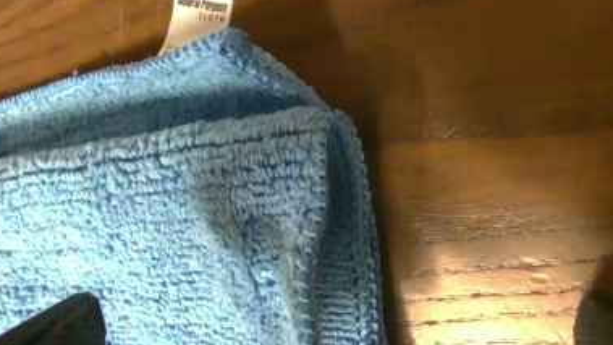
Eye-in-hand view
**Question:** Looking at this photo, what's the depth of point (557, 277)? Write numbers in words.
**Answer:** Ten centimetres.

**Question:** How far is point (251, 315) from where the picture was taken? Write numbers in words.
**Answer:** Twelve centimetres.

**Question:** Estimate depth: point (380, 130). Write numbers in words.
**Answer:** Eleven centimetres.

**Question:** Camera-to-point (141, 331) range? Write numbers in words.
**Answer:** Fifteen centimetres.

**Question:** distance camera point (586, 170)
Write numbers in words.
**Answer:** Nine centimetres.

